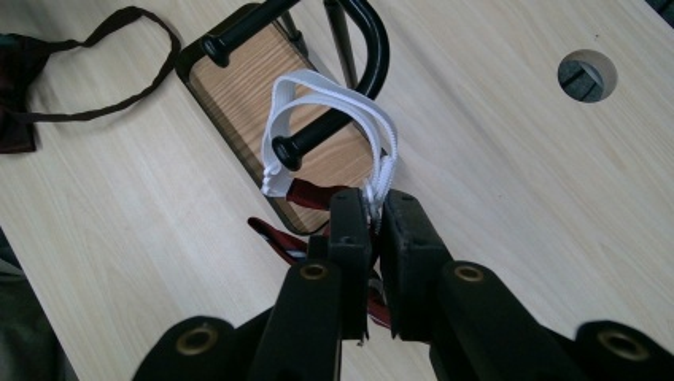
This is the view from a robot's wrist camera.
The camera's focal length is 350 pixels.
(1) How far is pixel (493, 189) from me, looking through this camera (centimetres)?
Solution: about 29.6 centimetres
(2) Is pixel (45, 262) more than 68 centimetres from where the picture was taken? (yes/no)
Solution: no
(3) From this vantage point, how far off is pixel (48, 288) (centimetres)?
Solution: about 31.2 centimetres
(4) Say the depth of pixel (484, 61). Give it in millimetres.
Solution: about 313 millimetres
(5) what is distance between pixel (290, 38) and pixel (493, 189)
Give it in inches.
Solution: about 8.6 inches
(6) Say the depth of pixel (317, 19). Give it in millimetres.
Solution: about 330 millimetres
